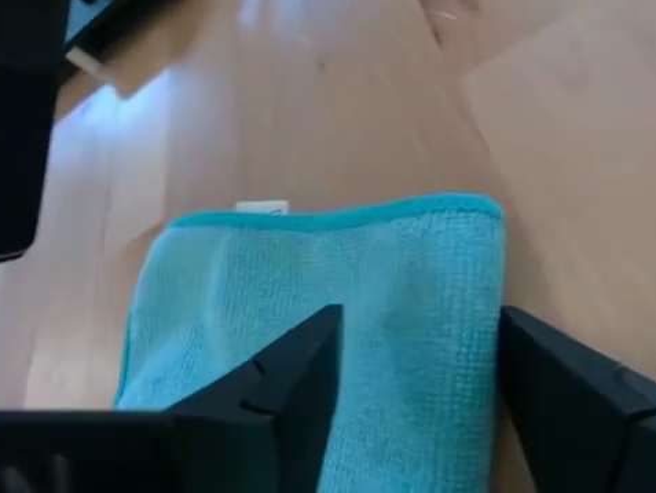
* **remaining TCP advance to the towel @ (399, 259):** 1 centimetre
